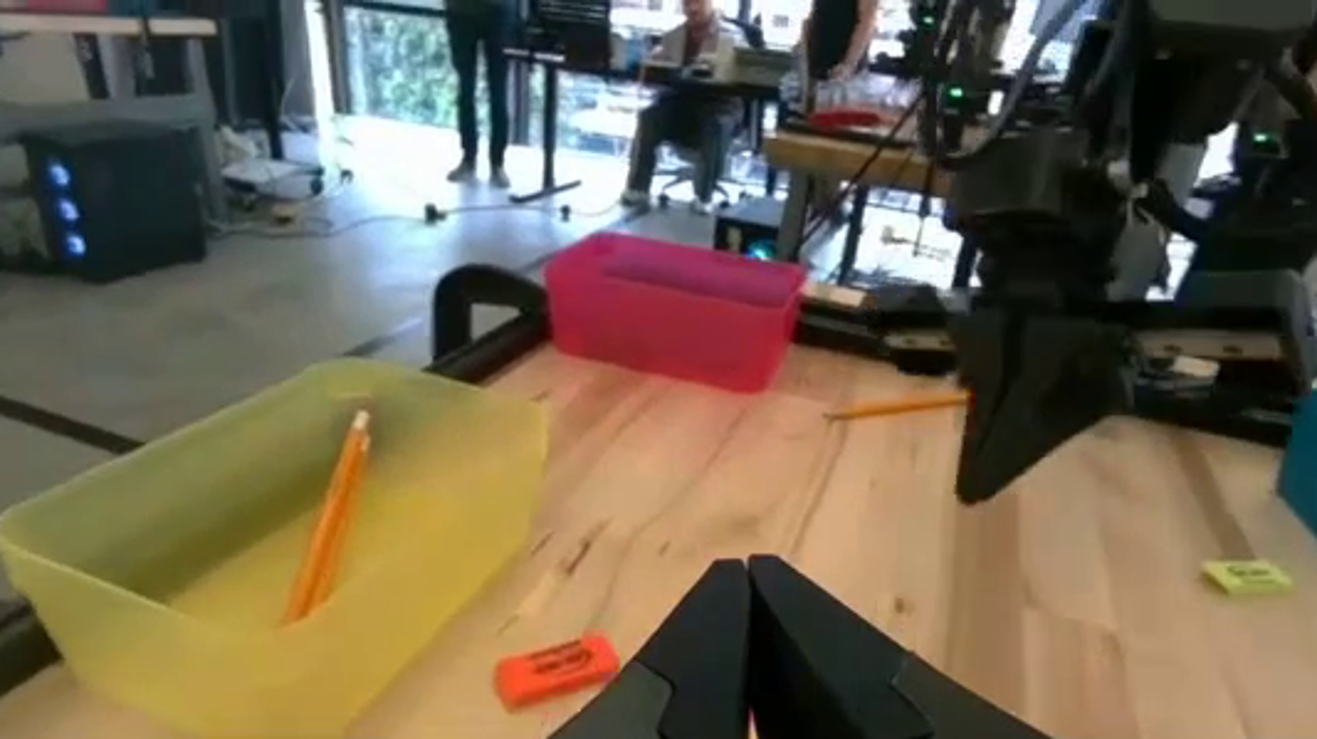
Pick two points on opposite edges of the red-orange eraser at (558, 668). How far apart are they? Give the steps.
Actual size: about 4.9 cm
Endpoints: (498, 686), (614, 652)
Size in pixels = sqrt((614 - 498)^2 + (686 - 652)^2) = 121 px
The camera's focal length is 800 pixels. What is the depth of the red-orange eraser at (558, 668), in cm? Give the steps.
Distance = focal length * actual size / size in pixels = 800 * 4.9 / 121 = 32.4 cm
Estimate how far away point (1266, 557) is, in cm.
45.8
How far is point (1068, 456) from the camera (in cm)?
54.6
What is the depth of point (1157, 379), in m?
0.629
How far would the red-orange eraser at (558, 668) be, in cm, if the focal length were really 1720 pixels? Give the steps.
Distance = focal length * actual size / size in pixels = 1720 * 4.9 / 121 = 69.7 cm
